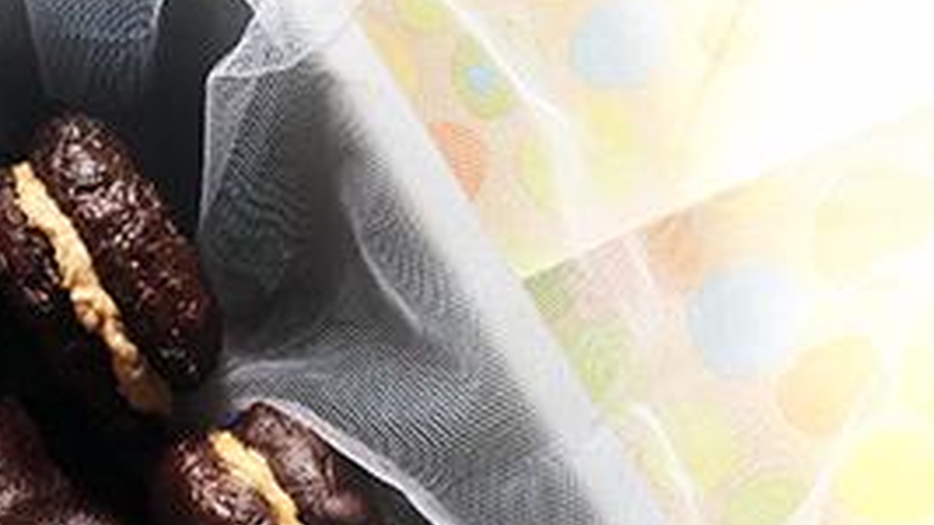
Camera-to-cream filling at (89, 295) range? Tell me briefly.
I'd say 66.9 cm.
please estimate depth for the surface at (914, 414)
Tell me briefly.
The surface at (914, 414) sits about 76.2 cm away.
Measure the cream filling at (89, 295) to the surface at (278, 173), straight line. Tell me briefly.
Somewhere around 3.9 cm.
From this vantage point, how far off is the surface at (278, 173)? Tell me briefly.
I'd estimate 67.9 cm.
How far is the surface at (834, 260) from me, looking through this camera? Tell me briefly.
Maybe 76.1 cm.
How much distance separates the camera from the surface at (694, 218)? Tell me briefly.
Looks like 75.8 cm.
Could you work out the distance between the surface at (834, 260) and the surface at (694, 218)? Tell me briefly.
About 2.7 cm.
